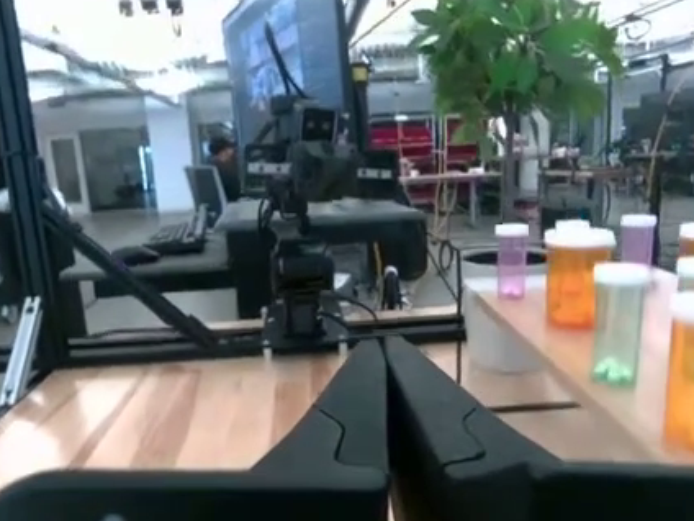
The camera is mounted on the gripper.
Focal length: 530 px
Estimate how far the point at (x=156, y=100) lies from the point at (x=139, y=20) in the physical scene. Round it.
0.6 m
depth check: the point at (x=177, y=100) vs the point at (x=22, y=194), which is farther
the point at (x=177, y=100)
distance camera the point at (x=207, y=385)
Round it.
0.7 m
